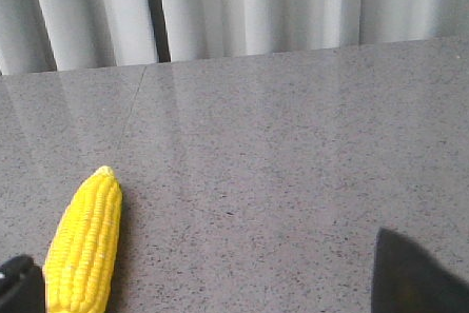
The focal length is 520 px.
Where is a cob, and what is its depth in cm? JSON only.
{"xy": [82, 251], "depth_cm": 36.4}
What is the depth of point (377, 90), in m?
0.61
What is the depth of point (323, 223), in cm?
42.8
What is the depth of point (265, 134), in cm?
55.7
